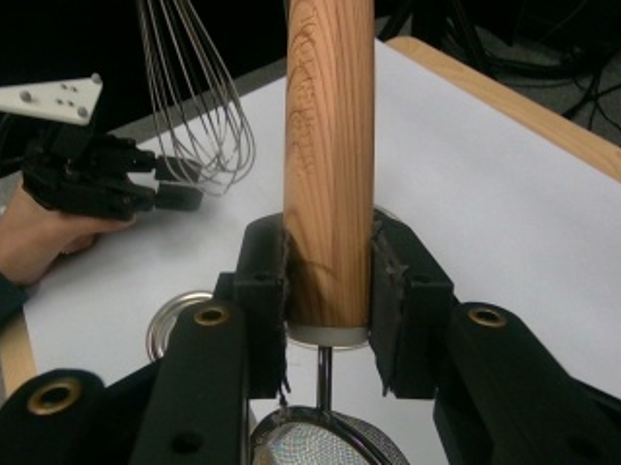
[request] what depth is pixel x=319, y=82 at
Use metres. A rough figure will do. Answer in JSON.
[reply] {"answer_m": 0.10}
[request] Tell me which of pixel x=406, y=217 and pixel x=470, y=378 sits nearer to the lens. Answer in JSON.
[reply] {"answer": "pixel x=470, y=378"}
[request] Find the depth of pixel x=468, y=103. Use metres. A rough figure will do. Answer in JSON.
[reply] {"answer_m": 0.46}
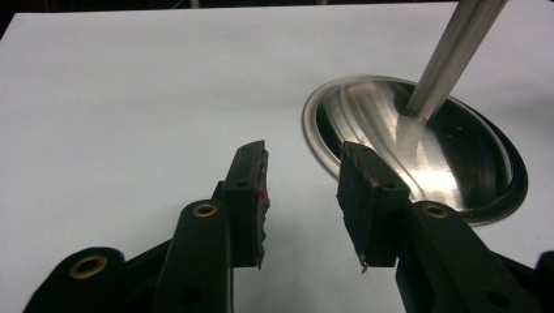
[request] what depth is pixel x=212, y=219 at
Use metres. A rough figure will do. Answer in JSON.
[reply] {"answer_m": 0.07}
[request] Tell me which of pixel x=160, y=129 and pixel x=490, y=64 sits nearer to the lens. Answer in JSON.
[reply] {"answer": "pixel x=160, y=129"}
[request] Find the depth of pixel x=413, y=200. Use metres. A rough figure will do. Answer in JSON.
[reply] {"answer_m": 0.16}
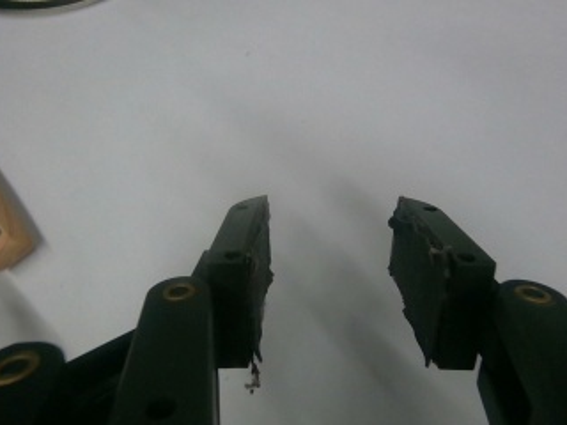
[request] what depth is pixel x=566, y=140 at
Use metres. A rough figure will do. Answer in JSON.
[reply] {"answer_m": 0.17}
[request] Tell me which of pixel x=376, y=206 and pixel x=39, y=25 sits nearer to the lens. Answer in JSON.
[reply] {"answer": "pixel x=376, y=206"}
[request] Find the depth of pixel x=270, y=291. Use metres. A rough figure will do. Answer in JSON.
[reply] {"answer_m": 0.14}
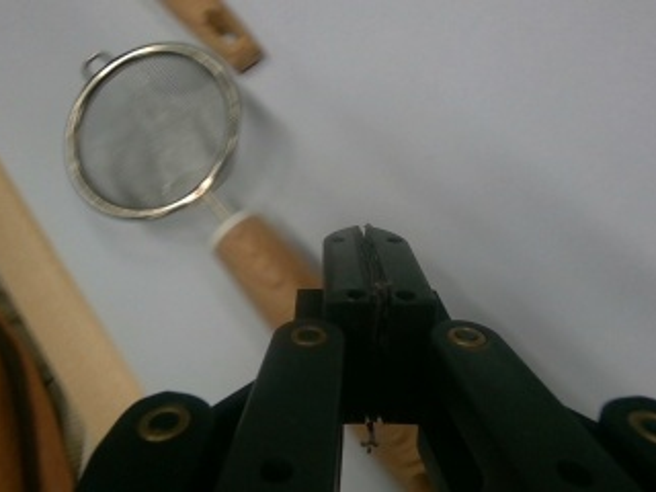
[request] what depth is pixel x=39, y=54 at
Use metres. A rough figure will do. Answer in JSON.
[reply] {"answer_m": 0.22}
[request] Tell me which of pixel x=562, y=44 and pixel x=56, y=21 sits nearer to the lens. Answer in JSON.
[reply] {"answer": "pixel x=562, y=44"}
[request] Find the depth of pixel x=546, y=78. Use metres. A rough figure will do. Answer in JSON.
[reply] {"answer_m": 0.18}
